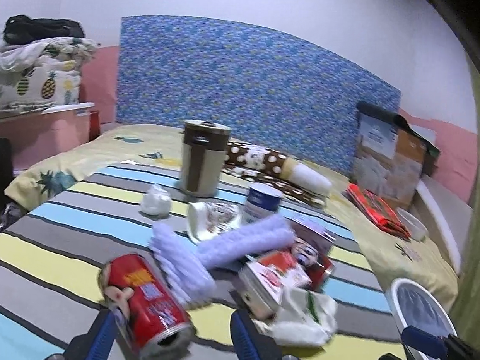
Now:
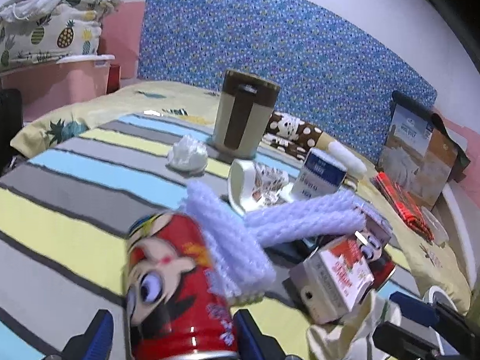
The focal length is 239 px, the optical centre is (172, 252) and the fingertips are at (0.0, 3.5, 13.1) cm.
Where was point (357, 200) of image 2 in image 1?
[301, 217]
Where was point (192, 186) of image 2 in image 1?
[156, 228]
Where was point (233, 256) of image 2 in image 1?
[185, 275]
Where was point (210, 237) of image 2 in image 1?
[169, 264]
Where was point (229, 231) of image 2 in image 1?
[181, 258]
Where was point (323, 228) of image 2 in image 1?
[257, 246]
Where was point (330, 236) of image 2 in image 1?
[265, 251]
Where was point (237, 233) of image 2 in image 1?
[187, 259]
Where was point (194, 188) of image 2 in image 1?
[157, 229]
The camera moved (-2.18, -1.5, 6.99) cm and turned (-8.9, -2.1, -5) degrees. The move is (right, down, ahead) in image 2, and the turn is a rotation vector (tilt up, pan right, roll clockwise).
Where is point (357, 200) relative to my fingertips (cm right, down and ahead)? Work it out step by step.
Match in image 1: (301, 217)
Lens distortion: too large to triangulate
Estimated depth ≈ 21.6 cm
Right of the camera ≈ 22.2 cm
Down from the camera ≈ -6.1 cm
Offset = (right, down, depth) - fingertips = (22.2, -6.1, 21.6) - (0.0, 3.5, 13.1) = (22.2, -9.6, 8.5) cm
Between the fingers? no
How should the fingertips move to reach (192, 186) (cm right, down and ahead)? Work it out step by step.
Match in image 1: (156, 228)
Lens distortion: small
Without the rotation = (156, 228) rotated by (8.9, 2.1, 5) degrees = (168, 189)
Shift in x = 168 - 192 = -24 px
Pixels from centre = 168 - 172 = -4 px
Depth = (focal length · move right - pixels from centre · move ahead) / shift = (239 · (-2.18) - (-4) · 6.99) / (-24) = (-521.02 - (-27.96)) / (-24) = -493.06 / (-24) = 20.5 cm
Right of the camera ≈ 1.8 cm
Down from the camera ≈ -5.8 cm
Offset = (right, down, depth) - fingertips = (1.8, -5.8, 20.5) - (0.0, 3.5, 13.1) = (1.8, -9.3, 7.4) cm
Between the fingers? no
